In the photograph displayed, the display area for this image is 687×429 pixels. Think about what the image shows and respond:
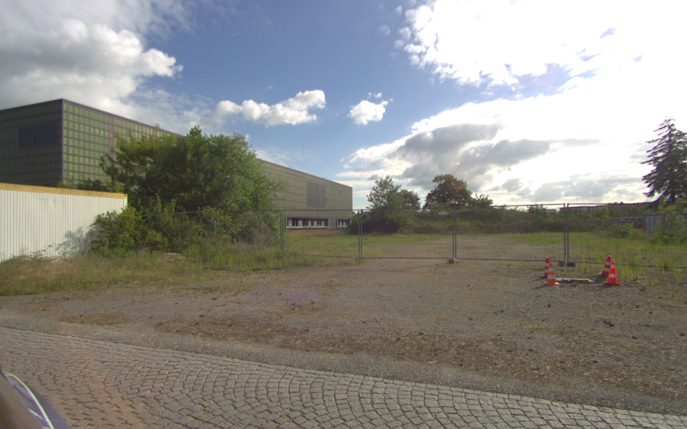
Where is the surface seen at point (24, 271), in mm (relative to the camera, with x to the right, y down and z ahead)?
(-8162, 1405, 9545)

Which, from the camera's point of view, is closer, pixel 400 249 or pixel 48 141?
pixel 400 249

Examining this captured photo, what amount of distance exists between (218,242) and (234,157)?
5446 mm

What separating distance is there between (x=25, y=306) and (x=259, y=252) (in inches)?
331

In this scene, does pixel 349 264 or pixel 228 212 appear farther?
pixel 228 212

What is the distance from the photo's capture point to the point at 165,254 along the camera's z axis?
48.0ft

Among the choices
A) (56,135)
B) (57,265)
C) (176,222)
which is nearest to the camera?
(57,265)

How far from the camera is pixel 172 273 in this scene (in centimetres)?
1156

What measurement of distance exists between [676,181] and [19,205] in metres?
99.8

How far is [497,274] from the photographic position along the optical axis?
10441 millimetres

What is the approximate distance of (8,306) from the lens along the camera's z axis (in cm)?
695

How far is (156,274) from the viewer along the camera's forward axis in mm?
11306

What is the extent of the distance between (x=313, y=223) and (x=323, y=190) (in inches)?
294

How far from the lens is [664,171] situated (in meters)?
76.0

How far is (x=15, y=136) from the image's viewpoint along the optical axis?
28.5 metres

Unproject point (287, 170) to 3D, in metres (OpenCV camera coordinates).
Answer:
(-8.79, -6.78, 58.97)

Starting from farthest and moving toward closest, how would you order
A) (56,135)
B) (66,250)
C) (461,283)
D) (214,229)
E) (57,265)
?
(56,135) > (214,229) > (66,250) > (57,265) > (461,283)

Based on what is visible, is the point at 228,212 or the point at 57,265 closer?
the point at 57,265

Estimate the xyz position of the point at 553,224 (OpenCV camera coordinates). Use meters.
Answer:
(35.76, 1.75, 64.80)

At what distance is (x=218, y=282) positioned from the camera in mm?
9871

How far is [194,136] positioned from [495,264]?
52.6 ft

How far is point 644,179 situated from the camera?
79708mm

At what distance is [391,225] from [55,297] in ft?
152
